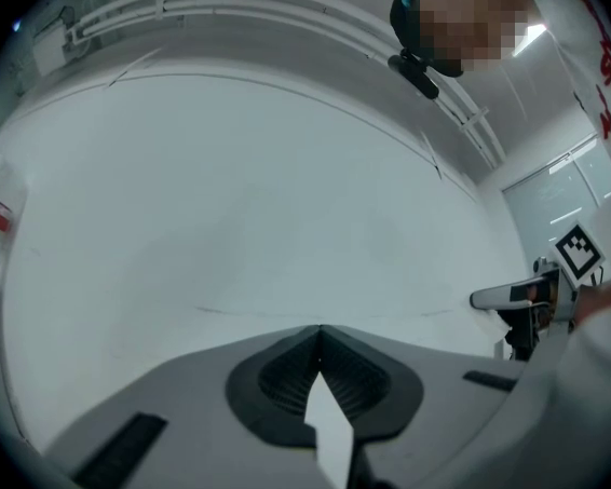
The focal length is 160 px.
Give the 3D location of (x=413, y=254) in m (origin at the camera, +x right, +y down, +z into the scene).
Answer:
(0.439, 0.038, 0.580)

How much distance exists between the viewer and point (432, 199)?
30.96 inches

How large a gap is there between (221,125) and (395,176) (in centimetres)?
79.2

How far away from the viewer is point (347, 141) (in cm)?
67.0

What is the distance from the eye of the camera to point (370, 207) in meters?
0.575

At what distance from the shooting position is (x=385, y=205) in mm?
610

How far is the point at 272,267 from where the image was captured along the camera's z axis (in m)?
0.401

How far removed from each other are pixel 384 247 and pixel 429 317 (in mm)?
349

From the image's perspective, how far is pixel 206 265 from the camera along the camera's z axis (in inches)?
13.93

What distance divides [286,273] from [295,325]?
0.426 ft

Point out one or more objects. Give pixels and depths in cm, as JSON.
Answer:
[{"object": "bare pale wall", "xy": [241, 209], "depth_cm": 42.1}]

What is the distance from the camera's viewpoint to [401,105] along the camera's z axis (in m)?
1.328

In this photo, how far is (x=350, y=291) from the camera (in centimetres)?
44.4

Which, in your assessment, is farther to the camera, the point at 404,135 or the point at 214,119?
the point at 404,135

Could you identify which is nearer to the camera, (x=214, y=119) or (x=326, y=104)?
(x=214, y=119)

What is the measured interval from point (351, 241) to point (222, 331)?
1.405 ft

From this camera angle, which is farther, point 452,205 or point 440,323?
point 452,205

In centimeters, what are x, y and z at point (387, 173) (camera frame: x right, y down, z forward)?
(38.7, -34.6, 69.3)
